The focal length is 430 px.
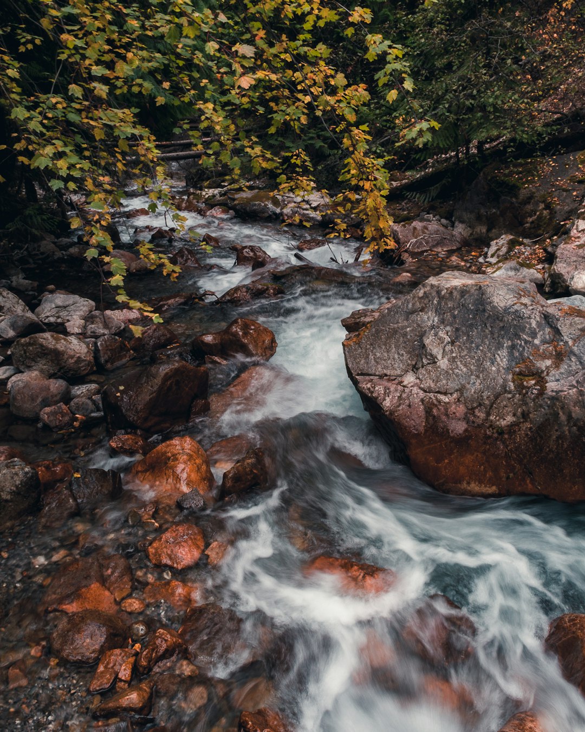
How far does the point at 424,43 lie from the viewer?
9383 mm

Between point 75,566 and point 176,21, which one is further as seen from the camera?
point 75,566

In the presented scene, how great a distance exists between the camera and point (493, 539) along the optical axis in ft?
13.1

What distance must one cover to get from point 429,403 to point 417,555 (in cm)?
144

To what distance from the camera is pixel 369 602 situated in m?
3.47

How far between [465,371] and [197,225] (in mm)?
11097

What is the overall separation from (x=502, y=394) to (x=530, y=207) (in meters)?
6.97

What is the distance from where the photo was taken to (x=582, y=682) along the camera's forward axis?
275cm

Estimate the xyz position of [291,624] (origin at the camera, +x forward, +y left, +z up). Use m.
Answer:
(3.40, 0.01, -2.05)

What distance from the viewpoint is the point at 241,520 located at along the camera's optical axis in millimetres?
4203

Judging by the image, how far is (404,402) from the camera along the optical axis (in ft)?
14.5

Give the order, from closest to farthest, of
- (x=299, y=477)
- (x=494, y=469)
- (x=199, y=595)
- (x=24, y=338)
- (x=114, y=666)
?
(x=114, y=666), (x=199, y=595), (x=494, y=469), (x=299, y=477), (x=24, y=338)

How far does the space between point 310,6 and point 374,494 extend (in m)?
4.31

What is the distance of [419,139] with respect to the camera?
3158mm

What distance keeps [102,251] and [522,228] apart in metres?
9.60

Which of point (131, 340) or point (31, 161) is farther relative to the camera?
point (131, 340)

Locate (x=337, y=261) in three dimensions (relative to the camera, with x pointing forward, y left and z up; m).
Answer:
(10.09, -1.05, 2.45)

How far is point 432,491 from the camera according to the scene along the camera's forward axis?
446cm

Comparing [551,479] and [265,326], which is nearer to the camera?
[551,479]

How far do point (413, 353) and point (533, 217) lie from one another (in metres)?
6.54

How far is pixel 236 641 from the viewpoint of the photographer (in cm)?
319

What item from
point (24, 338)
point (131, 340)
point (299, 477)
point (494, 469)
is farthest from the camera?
point (131, 340)

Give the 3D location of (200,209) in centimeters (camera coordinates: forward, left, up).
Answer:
(1537, 329, 560)
